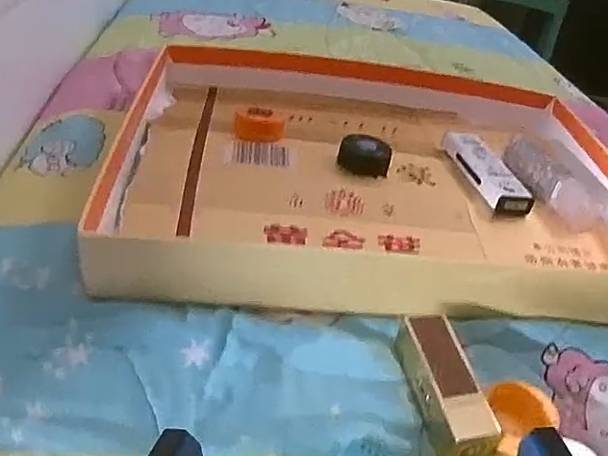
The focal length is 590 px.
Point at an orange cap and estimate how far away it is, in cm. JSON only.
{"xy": [520, 406], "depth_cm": 21.7}
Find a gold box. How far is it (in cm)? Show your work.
Pixel: (448, 396)
Edge pixels: (415, 404), (474, 375)
Apparent size = √((474 - 415)² + (404 - 375)²) = 66 px
True size ≈ 2.4 cm
Distance = focal length · true size / apparent size = 590 · 2.4 / 66 = 21.5 cm
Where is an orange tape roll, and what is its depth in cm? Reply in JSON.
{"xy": [258, 122], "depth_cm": 32.2}
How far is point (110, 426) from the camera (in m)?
0.181
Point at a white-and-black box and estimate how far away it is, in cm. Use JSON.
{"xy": [489, 173], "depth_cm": 33.5}
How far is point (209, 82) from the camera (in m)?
0.391
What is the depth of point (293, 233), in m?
0.278
